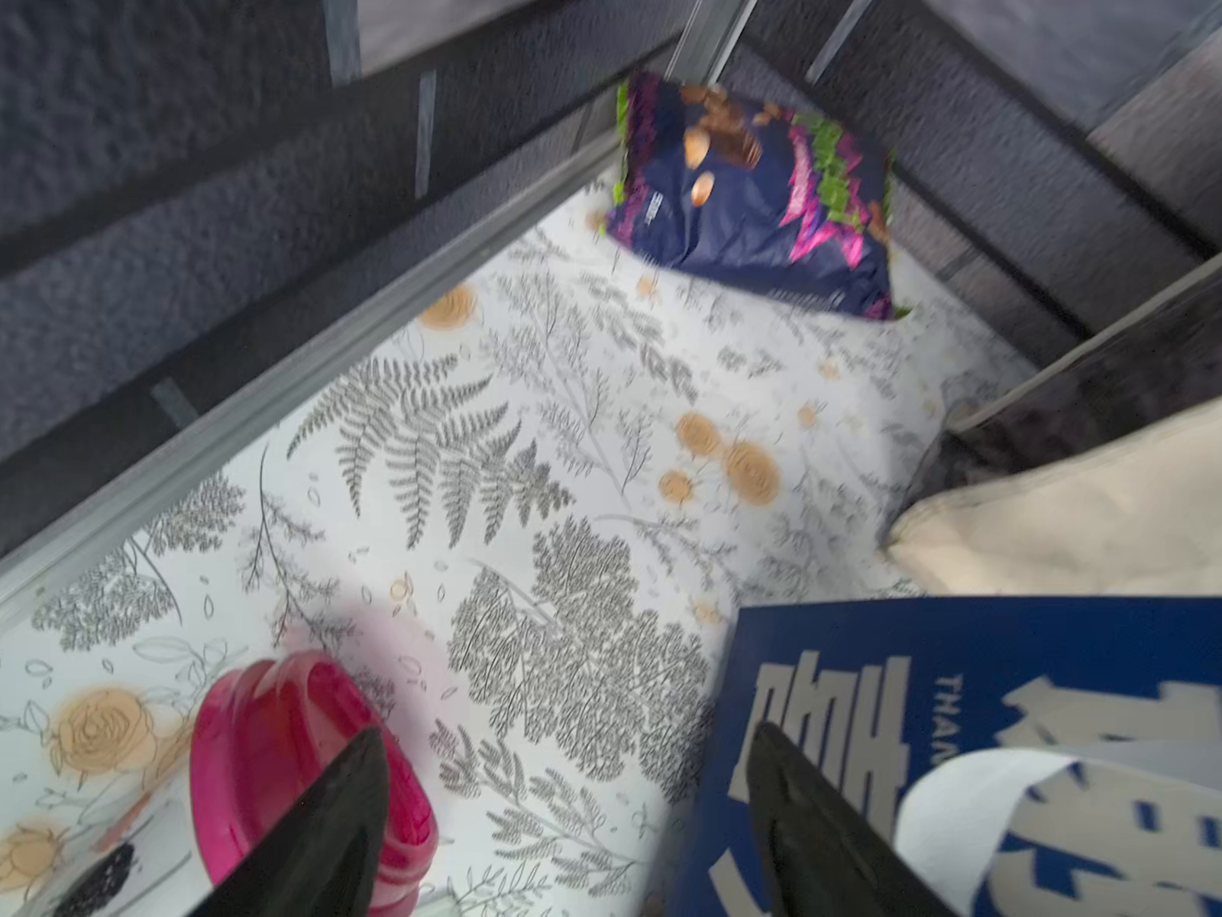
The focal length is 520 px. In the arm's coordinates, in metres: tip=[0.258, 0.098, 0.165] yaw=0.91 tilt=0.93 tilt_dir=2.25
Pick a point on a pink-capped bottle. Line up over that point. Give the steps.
Pink-capped bottle: pixel (279, 739)
Spot straight below the gripper: (463, 722)
Error right in the image: about -0.061 m
Error up in the image: about -0.002 m
Image right, in the arm's axes = (cos(yaw), sin(yaw)) = (cos(0.91), sin(0.91)) = (0.614, 0.790)
Image up, in the arm's axes = (-sin(yaw), cos(yaw)) = (-0.790, 0.614)
Move = error right * image right + error up * image up = -0.061 * (0.614, 0.790) + (-0.002) * (-0.790, 0.614) = (-0.036, -0.049) m
Goal = tip + move = (0.258, 0.098) + (-0.036, -0.049) = (0.222, 0.049) m
Distance to move = sqrt((-0.036)^2 + (-0.049)^2) = 0.061 m
Lined up already (within 0.02 m)? 0.061 >= 0.02, so no
